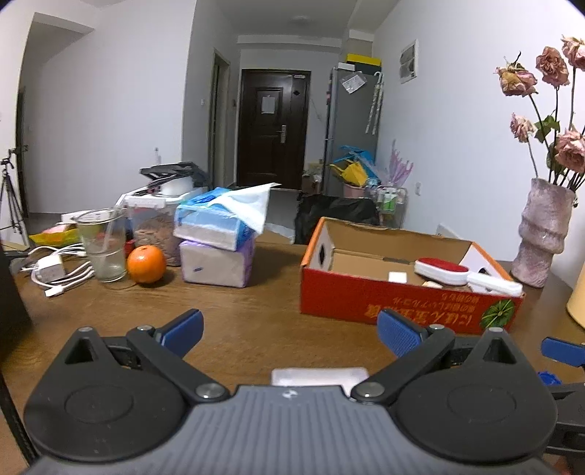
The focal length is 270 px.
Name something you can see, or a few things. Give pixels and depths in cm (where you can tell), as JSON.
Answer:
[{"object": "glass measuring cup", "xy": [102, 245]}, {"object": "red cardboard box", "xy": [402, 303], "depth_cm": 31.2}]

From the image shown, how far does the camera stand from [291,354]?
28.2 centimetres

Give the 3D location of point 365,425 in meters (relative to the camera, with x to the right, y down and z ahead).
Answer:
(0.015, 0.038, 0.047)

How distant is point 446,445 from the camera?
36 millimetres

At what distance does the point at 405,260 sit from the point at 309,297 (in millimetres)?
276

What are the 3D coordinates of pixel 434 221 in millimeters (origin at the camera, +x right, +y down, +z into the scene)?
(853, -134, 1468)

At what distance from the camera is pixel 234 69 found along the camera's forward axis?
3.60m

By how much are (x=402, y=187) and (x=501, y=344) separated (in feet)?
7.02

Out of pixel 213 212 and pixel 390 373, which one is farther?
pixel 213 212

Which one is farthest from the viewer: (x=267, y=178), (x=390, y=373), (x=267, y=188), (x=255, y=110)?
(x=267, y=178)

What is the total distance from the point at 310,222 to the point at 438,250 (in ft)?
3.26

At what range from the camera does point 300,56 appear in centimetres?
374.4

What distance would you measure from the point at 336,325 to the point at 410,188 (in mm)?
1805

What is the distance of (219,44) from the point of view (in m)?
2.75

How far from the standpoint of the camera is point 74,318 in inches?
10.79

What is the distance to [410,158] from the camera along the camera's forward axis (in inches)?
73.05

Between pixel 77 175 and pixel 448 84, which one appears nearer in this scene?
pixel 448 84

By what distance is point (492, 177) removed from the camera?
92.2 centimetres
